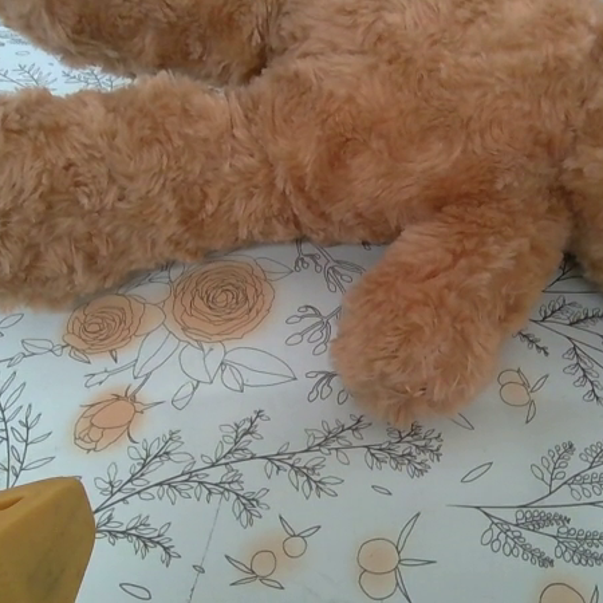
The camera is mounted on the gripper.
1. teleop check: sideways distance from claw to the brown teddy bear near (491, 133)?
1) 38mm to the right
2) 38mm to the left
1
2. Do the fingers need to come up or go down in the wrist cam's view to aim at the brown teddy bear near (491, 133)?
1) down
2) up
2
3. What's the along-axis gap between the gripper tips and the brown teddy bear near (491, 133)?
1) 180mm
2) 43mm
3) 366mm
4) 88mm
4
